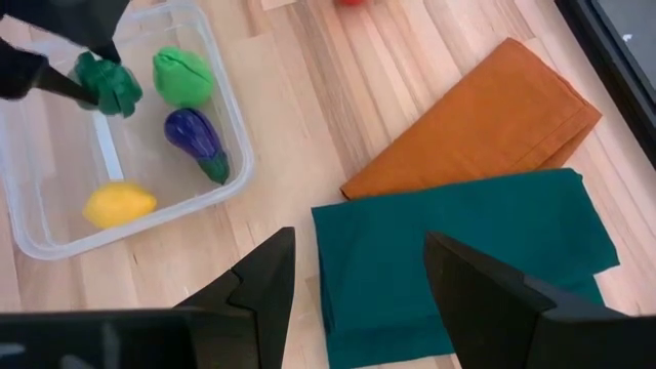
| the dark green cloth at 461,217 sideways correction | Right by 0.10 meters. |
